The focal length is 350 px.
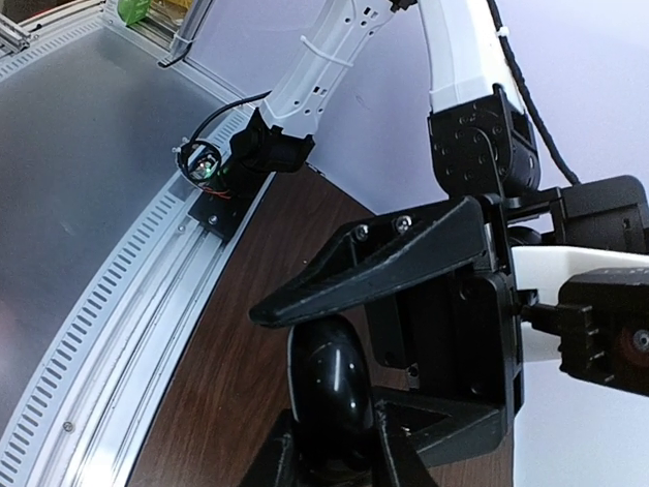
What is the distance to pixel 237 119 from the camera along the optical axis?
0.597 m

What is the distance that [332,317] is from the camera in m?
0.092

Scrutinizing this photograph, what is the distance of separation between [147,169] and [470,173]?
416 mm

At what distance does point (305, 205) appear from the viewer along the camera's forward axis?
0.591 m

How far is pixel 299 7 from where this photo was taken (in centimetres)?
48.8

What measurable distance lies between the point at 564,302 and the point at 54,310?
0.412 meters

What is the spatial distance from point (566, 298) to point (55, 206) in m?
0.470

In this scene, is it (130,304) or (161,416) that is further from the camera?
(130,304)

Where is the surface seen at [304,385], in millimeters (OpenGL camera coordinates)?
(-5, -34, -79)

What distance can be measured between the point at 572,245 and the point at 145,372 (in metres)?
0.384

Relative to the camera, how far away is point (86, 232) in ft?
1.134

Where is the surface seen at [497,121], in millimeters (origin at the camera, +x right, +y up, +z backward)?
(101, 71, -180)

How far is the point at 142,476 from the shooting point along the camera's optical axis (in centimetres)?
26.1

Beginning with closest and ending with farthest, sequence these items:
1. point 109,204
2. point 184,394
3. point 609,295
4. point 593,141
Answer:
1. point 609,295
2. point 184,394
3. point 109,204
4. point 593,141

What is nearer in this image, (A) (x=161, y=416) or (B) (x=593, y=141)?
(A) (x=161, y=416)

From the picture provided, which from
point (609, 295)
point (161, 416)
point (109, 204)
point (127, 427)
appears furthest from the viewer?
point (109, 204)

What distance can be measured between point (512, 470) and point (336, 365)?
2.532 feet

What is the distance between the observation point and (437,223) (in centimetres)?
10.6

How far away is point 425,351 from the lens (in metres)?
0.145

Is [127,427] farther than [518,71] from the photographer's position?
Yes

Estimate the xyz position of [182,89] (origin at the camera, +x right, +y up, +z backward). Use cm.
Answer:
(-25.3, 27.2, -54.7)

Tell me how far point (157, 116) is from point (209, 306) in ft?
1.035

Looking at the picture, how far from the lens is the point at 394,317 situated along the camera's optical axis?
151mm
